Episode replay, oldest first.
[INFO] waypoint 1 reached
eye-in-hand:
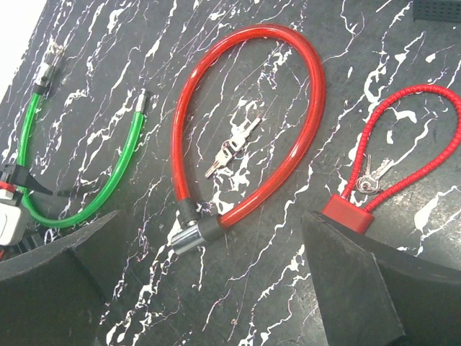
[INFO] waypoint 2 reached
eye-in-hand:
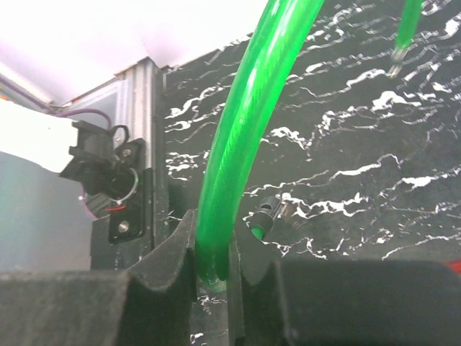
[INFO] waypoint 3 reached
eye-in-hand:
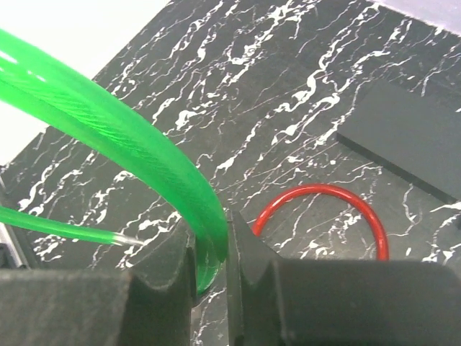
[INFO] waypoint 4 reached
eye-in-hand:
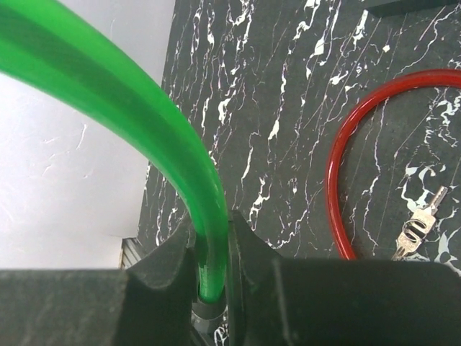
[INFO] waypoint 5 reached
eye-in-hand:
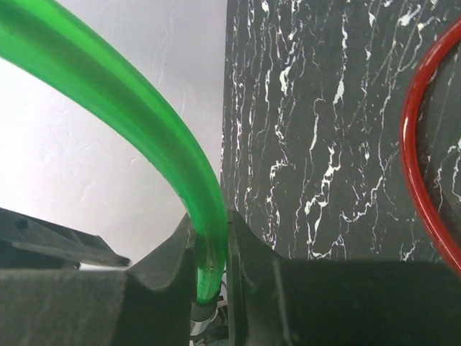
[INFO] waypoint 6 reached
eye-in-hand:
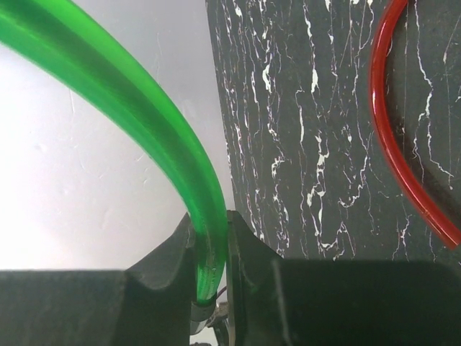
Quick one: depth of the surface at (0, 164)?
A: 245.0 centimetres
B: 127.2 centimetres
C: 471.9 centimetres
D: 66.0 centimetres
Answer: D
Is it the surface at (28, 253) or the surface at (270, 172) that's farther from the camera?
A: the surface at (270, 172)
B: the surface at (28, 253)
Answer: B
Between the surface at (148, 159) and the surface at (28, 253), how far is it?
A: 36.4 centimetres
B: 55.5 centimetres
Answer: A
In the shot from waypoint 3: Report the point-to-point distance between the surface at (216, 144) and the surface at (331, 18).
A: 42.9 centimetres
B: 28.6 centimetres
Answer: B
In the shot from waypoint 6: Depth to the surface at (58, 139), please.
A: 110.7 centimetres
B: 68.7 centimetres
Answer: B
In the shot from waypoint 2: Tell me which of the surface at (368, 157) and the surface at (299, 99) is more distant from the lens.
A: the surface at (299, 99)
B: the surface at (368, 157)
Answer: A
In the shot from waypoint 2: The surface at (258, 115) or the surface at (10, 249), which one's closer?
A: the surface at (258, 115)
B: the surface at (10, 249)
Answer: A
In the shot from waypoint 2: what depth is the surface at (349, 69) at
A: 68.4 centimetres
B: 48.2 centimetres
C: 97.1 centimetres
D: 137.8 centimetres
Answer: B
